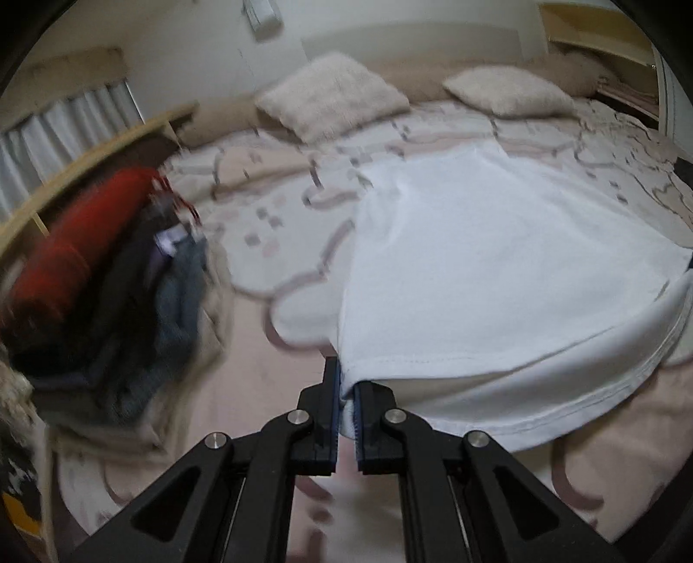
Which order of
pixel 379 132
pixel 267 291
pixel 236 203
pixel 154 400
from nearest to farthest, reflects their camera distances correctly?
pixel 154 400, pixel 267 291, pixel 236 203, pixel 379 132

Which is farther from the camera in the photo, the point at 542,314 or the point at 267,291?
the point at 267,291

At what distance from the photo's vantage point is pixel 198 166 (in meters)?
0.57

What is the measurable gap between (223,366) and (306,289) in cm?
11.6

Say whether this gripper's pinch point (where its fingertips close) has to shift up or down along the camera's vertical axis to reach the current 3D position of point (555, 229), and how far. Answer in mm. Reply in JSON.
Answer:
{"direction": "up", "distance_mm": 95}

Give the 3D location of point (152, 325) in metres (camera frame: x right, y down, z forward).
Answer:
(-0.174, 0.026, 0.196)

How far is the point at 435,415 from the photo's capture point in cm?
10.8

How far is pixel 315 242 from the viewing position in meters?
0.34

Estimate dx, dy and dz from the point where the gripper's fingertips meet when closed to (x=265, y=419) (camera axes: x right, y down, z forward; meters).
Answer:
(-0.059, 0.059, 0.051)

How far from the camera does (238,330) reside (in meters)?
0.26

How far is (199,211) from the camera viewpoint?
1.760ft

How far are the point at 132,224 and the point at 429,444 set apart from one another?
316 mm

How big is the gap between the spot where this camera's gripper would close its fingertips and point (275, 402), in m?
0.09

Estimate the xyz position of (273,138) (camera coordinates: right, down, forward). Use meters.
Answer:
(-0.231, -0.521, 0.743)

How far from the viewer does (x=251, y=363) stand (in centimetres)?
22.4

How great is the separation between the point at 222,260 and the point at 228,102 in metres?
0.82

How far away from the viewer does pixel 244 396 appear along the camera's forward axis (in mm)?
199

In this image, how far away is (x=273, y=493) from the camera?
0.154ft

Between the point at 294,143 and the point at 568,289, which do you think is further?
the point at 294,143

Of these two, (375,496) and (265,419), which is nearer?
(375,496)

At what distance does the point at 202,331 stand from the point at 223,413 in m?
0.08

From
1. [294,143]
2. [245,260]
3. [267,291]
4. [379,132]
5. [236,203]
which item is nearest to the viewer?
[267,291]

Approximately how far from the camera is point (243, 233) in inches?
16.32

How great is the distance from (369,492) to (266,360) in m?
0.14

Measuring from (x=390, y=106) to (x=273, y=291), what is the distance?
28.44 inches

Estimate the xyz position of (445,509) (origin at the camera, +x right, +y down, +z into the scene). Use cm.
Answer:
(2.2, 4.6, 4.1)

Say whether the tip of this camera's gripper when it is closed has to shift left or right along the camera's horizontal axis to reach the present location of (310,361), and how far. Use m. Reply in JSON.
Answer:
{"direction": "left", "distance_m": 0.027}
